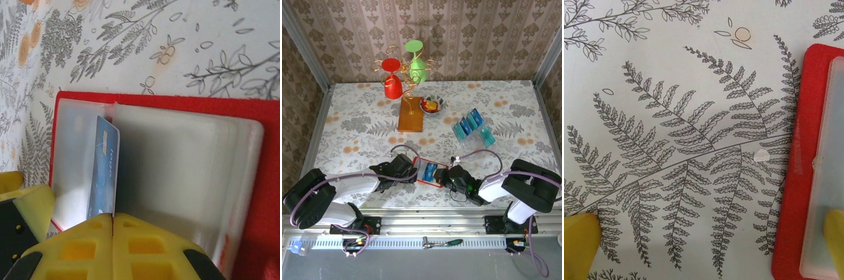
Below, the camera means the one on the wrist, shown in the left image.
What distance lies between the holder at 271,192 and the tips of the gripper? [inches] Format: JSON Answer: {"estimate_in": 2.3}
